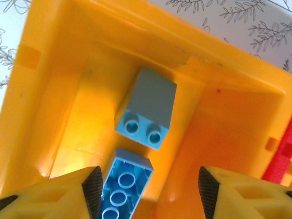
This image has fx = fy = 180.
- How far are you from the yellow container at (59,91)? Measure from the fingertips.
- 65 mm
